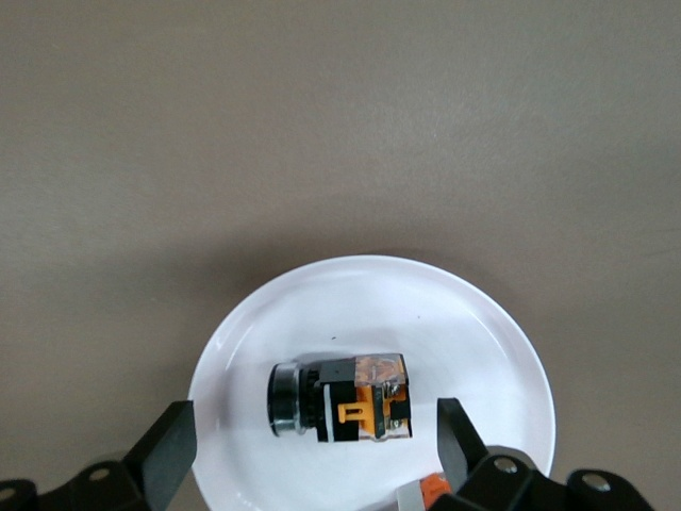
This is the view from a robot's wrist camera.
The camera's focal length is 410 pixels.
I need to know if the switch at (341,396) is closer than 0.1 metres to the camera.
no
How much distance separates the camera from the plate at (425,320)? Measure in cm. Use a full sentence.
The plate at (425,320) lies at roughly 21.2 centimetres from the camera.
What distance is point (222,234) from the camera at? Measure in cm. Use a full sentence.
Point (222,234) appears at a camera distance of 21.7 centimetres.
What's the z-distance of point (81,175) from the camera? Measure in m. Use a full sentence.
Point (81,175) has a depth from the camera of 0.216 metres.
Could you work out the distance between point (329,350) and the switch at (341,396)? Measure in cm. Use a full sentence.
The straight-line distance between point (329,350) and the switch at (341,396) is 3.3 centimetres.
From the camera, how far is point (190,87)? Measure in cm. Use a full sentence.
From the viewpoint of this photo, point (190,87) is 20.8 centimetres away.
